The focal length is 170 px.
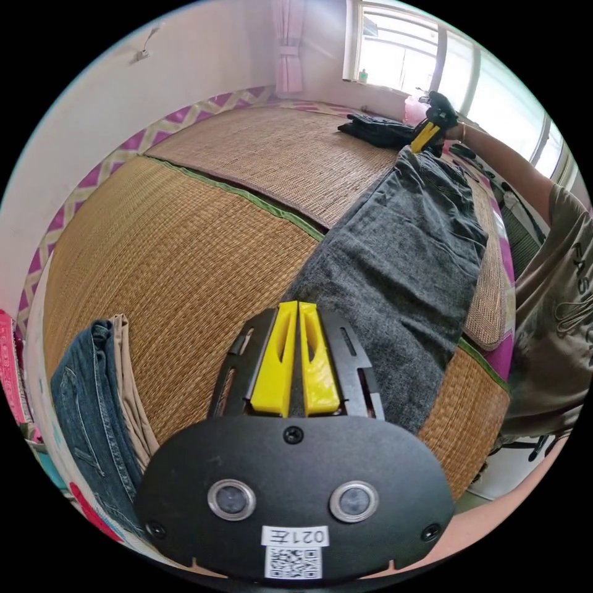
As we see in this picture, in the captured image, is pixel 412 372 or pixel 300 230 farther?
pixel 300 230

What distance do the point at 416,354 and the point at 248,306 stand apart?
268 mm

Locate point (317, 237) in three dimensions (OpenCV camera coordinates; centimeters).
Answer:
(3.4, -11.8, 30.3)

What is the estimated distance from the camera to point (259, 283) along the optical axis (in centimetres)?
26.5

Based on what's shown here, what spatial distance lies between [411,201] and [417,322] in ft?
1.05

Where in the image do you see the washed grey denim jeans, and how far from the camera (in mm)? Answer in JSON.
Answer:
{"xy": [395, 259], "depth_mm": 286}

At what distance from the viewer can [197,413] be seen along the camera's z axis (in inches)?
7.61

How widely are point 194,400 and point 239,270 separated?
0.21m

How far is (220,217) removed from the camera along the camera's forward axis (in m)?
0.33

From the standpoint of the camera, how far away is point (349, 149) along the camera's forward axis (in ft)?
1.62

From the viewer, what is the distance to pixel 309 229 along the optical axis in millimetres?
309

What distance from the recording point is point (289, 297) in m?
0.25

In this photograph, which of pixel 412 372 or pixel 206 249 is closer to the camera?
pixel 412 372

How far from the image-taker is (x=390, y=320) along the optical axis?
0.811ft

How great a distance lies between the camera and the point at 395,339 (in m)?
0.23

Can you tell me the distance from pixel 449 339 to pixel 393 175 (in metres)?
0.45

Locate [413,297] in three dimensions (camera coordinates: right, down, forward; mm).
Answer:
(193, -9, 256)
